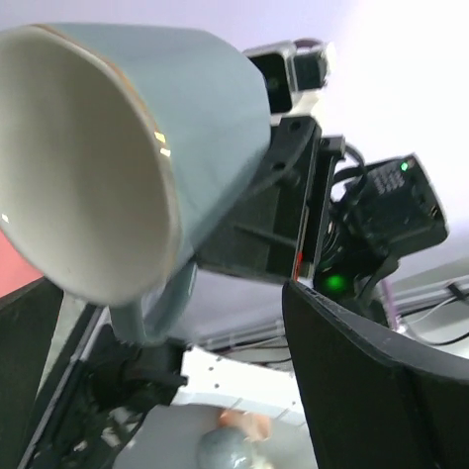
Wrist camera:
<question>If the photo were flipped vertically, which side would the mug at 117,138 be on, right or left?
a) right
b) left</question>
<answer>b</answer>
<question>If x were measured leftward from the right edge, which of the mug at 117,138 and the image centre would have the higher x, the object or the centre?
a) the centre
b) the object</question>
<answer>b</answer>
